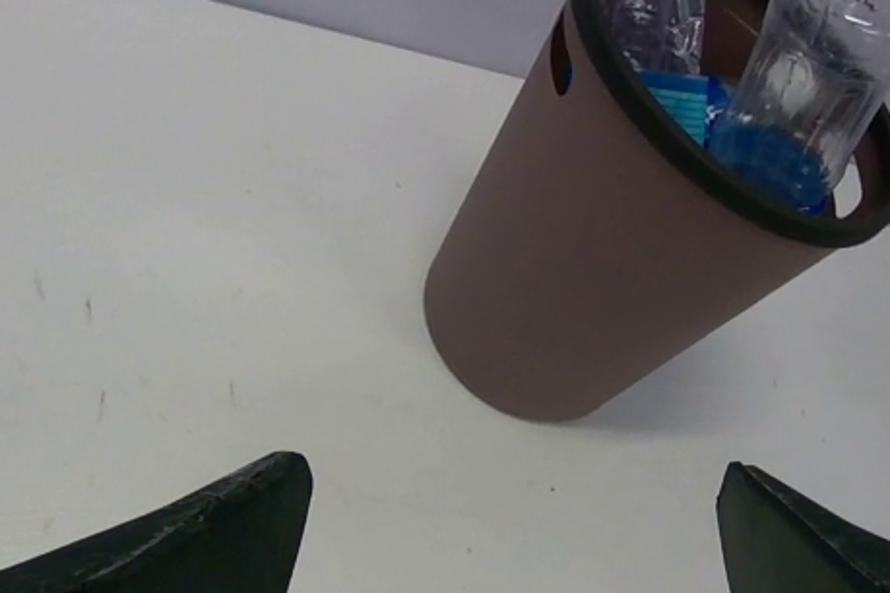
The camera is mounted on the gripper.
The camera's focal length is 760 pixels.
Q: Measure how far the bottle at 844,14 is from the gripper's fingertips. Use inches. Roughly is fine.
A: About 10 in
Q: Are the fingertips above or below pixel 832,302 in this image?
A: Below
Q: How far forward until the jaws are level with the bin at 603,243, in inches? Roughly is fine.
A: About 8 in
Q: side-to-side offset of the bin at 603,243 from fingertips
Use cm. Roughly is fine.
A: Right: 3 cm
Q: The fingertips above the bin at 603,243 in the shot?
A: No
